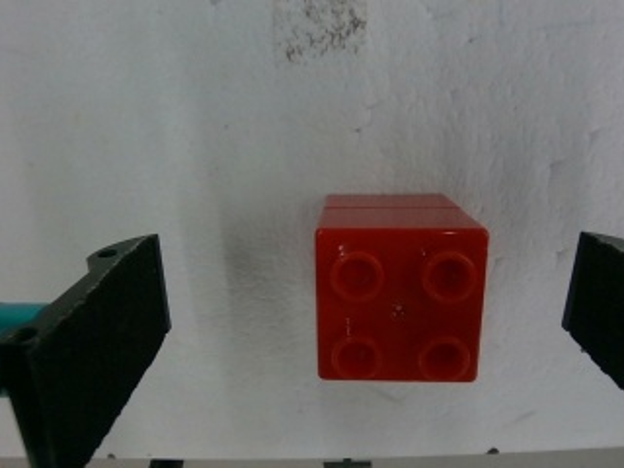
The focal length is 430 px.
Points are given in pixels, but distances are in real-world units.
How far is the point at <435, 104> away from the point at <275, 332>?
Around 8.0 centimeters.
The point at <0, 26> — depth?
Roughly 11.5 centimeters.
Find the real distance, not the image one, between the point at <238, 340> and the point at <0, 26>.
That's roughly 10.9 centimeters.
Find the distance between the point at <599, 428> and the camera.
12.9 centimeters.
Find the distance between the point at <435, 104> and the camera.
Close to 11.0 centimeters.
